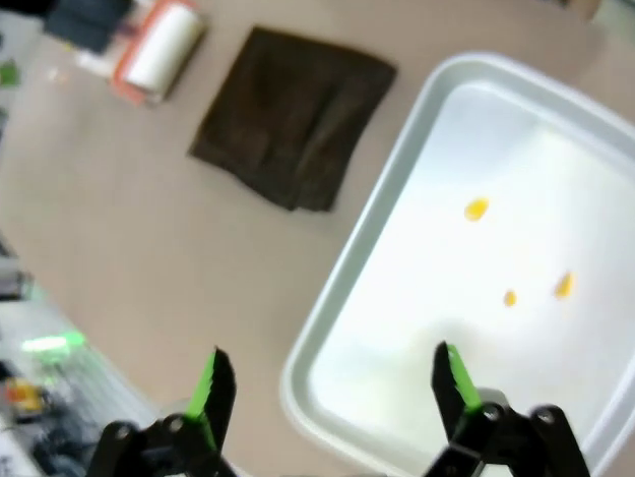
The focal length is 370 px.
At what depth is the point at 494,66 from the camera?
0.880ft

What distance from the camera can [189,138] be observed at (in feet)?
1.262

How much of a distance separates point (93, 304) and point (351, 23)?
453 millimetres

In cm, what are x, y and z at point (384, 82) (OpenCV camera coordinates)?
(6.1, -14.1, 31.4)

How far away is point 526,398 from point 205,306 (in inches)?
12.31

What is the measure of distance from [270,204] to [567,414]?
1.090ft

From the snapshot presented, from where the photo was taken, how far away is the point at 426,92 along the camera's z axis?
0.282m

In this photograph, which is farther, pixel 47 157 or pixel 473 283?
pixel 47 157

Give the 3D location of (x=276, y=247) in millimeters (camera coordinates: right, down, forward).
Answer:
(-37, 8, 340)

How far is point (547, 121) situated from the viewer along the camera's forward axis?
0.273 m

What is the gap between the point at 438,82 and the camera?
0.935 ft

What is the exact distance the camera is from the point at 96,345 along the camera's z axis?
413mm

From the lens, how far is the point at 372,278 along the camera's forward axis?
0.306 metres

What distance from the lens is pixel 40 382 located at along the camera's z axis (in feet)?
1.893

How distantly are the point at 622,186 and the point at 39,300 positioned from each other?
3.084ft

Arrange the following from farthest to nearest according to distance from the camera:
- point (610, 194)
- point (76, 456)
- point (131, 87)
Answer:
point (76, 456) > point (131, 87) > point (610, 194)

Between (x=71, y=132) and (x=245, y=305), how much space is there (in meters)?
0.398

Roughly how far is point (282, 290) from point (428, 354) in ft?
0.459

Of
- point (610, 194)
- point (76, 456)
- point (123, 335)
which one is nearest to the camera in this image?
point (610, 194)

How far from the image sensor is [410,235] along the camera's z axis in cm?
30.0

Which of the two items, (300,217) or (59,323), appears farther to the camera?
(59,323)

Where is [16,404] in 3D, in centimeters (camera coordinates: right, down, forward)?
(-71.4, 38.7, 60.5)

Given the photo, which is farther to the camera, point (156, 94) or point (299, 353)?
point (156, 94)
